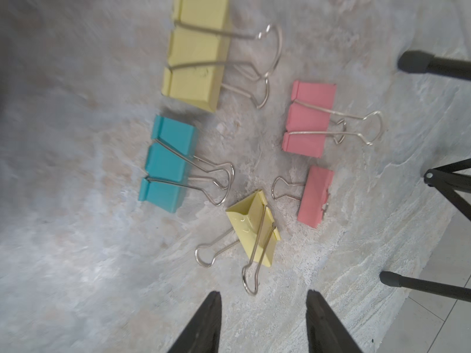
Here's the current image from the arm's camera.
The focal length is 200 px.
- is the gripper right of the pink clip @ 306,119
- no
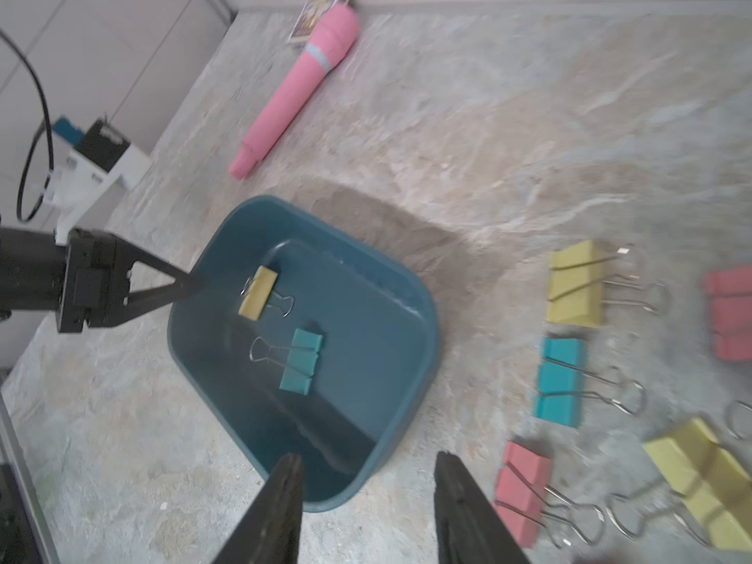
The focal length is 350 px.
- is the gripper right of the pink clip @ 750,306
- no
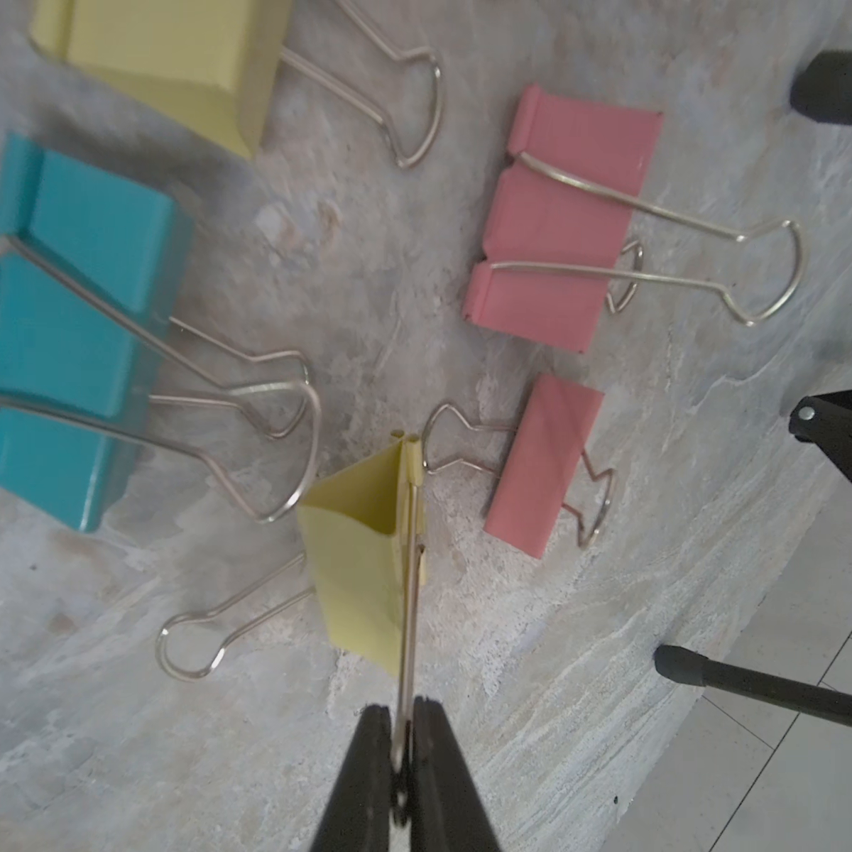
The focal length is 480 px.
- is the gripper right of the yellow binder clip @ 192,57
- yes
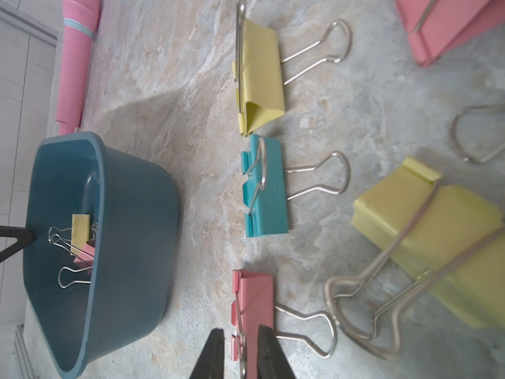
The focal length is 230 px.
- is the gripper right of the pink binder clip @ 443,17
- no
